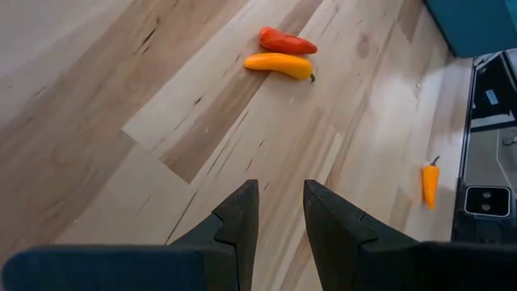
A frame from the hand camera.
Q: Verify: TCP axis passes within 1 in of the yellow pepper at (279,65).
A: no
Q: Verify: TCP axis passes within 1.3 in of the red pepper at (287,40).
A: no
Q: How far does the red pepper at (287,40) lie from the point of view of this shot?
A: It's 7.5 in away.
Q: How far should the end effector advance along its axis to be level with the yellow pepper at (279,65)?
A: About 3.7 in along the axis.
